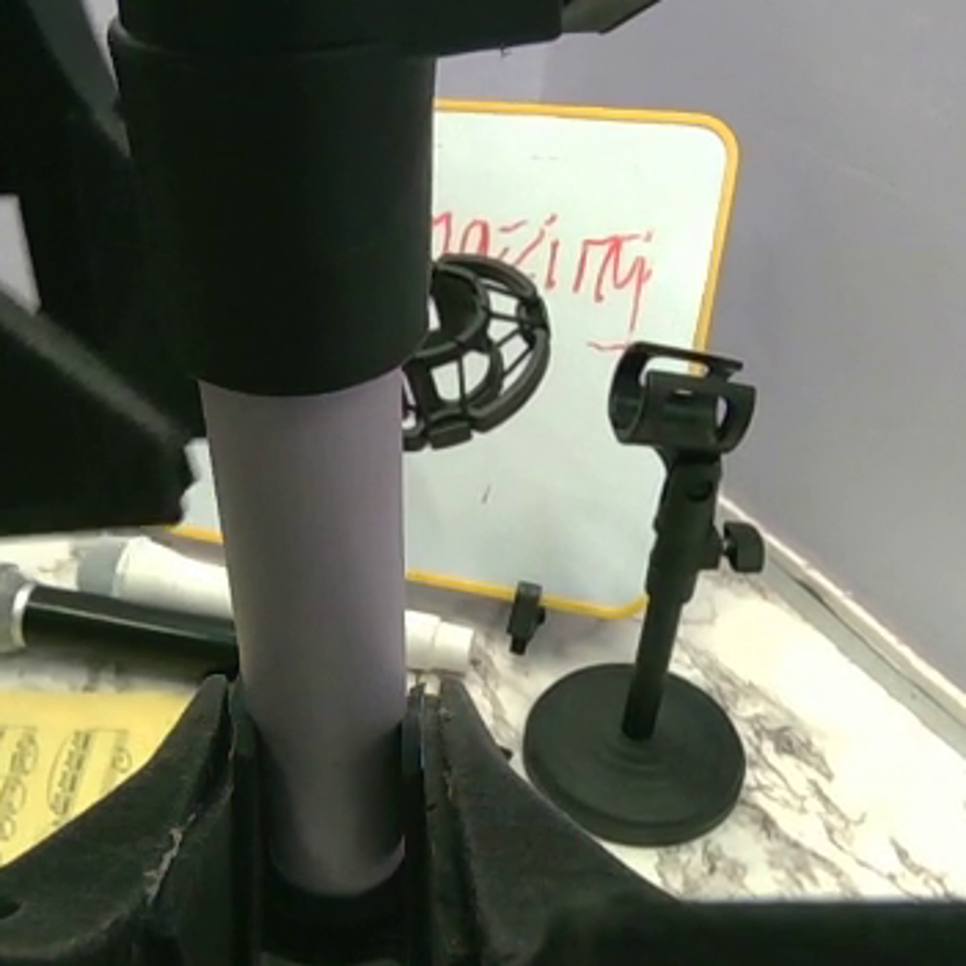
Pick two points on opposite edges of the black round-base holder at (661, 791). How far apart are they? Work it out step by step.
Physical span ≈ 10.8 cm
Opposite edges: (528, 731), (742, 782)
Span in pixels = √((742 - 528)² + (782 - 731)²) = 220 px
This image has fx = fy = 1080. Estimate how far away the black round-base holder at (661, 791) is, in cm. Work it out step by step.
Depth = focal length · physical span / span in pixels = 1080 · 10.8 / 220 = 53.0 cm
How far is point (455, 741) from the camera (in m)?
0.115
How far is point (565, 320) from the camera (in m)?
0.601
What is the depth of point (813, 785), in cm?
54.6
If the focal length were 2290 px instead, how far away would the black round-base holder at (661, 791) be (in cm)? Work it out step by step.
Depth = focal length · physical span / span in pixels = 2290 · 10.8 / 220 = 112.4 cm
